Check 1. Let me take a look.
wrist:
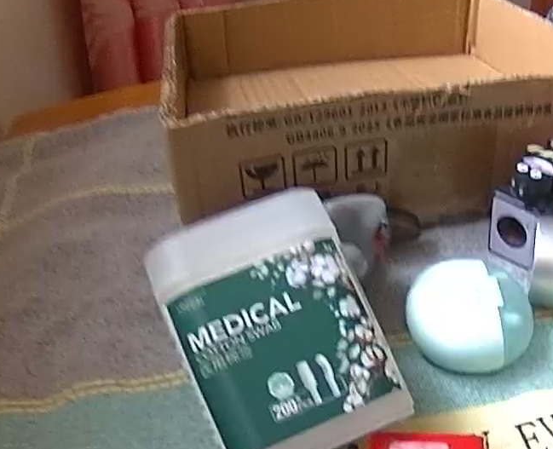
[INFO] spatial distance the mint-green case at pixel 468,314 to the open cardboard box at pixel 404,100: 103 millimetres
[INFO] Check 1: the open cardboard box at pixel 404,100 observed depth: 279 millimetres
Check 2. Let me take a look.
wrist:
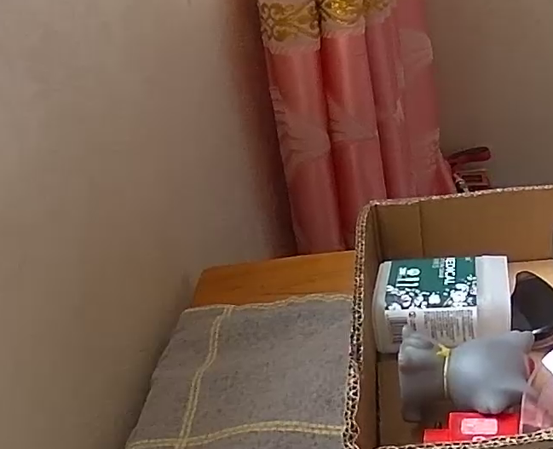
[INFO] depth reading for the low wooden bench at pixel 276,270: 545 millimetres
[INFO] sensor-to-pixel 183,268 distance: 557 millimetres
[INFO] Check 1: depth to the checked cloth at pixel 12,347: 277 millimetres
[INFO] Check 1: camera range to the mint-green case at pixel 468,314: 233 millimetres
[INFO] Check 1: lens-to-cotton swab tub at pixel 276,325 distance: 190 millimetres
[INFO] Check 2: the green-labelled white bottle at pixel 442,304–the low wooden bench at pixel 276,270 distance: 211 millimetres
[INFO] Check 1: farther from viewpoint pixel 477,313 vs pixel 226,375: pixel 477,313
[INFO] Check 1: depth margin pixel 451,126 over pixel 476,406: 69 millimetres
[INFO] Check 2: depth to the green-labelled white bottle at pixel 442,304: 356 millimetres
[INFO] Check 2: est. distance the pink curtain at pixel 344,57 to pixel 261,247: 250 millimetres
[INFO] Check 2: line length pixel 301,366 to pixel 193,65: 346 millimetres
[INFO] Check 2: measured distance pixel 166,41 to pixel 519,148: 1065 millimetres
